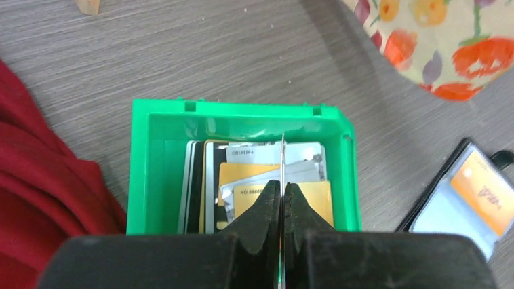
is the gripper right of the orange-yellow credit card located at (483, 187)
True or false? False
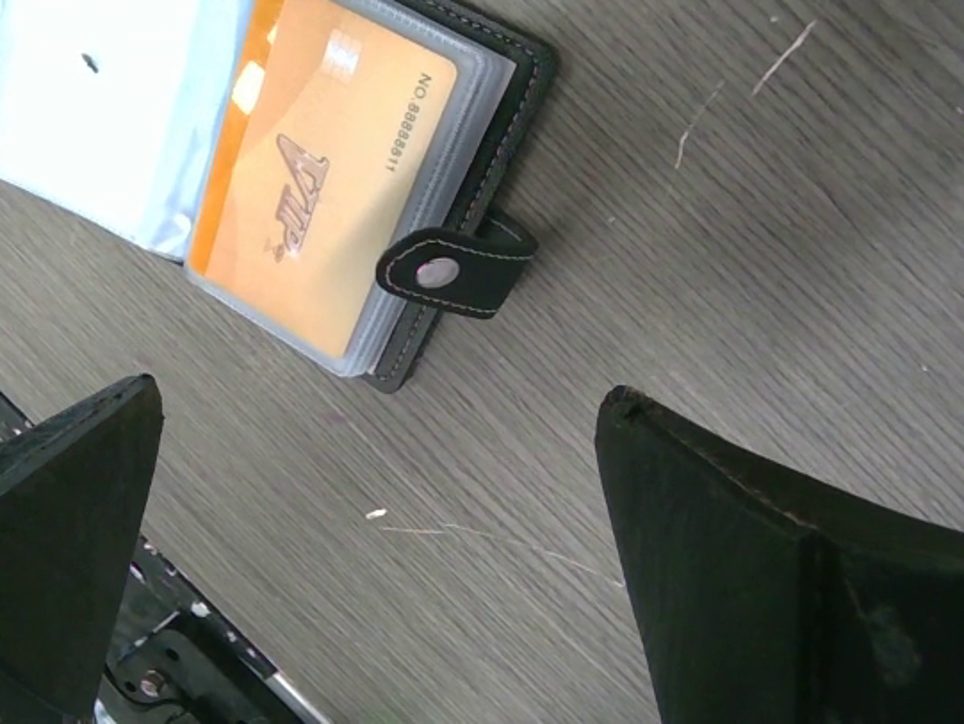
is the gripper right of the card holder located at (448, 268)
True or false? False
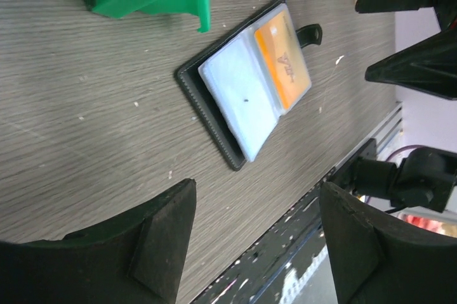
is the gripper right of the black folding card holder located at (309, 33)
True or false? False
